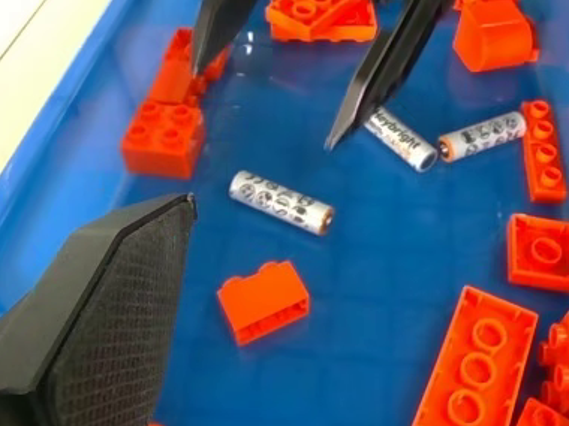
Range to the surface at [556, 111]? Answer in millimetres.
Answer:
approximately 281 millimetres
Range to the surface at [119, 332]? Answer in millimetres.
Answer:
approximately 73 millimetres
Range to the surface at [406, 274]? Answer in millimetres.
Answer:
approximately 240 millimetres
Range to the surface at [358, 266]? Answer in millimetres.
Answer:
approximately 243 millimetres
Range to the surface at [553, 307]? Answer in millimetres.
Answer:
approximately 226 millimetres
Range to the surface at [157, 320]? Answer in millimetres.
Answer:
approximately 86 millimetres
